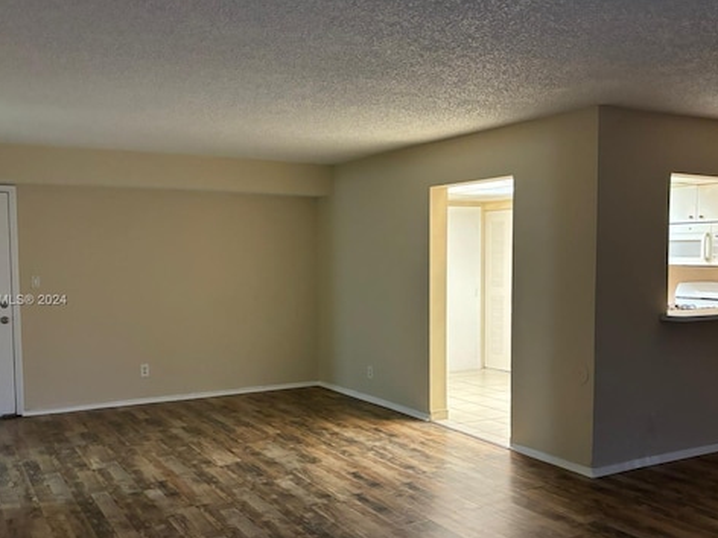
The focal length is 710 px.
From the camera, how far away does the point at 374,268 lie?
678cm

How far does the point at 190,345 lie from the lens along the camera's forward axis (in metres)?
7.09

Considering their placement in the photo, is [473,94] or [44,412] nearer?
[473,94]

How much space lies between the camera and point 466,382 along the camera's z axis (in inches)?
316

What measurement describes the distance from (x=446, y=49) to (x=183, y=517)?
2.79 meters

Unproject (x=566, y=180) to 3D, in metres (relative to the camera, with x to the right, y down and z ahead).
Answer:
(1.37, -0.58, 4.70)

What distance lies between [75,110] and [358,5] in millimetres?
2612

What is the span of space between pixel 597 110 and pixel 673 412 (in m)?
2.13

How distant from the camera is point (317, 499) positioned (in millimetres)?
4149

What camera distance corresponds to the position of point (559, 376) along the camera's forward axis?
188 inches

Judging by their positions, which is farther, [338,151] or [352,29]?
[338,151]

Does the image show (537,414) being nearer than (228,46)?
No

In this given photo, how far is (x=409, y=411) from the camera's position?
6319mm

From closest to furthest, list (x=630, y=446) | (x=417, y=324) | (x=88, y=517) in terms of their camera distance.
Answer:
(x=88, y=517) → (x=630, y=446) → (x=417, y=324)

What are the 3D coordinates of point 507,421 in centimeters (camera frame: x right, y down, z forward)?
(128, 132, 606)

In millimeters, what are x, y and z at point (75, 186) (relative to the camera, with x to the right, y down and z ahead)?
(-2585, -752, 6486)

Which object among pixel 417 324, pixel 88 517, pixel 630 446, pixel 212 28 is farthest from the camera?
pixel 417 324

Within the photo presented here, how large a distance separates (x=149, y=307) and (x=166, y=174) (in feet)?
4.27

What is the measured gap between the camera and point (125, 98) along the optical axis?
13.7ft

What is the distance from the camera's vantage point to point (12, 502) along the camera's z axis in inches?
162

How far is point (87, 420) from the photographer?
243 inches

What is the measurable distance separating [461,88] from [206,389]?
14.6 feet

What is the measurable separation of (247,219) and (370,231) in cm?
139
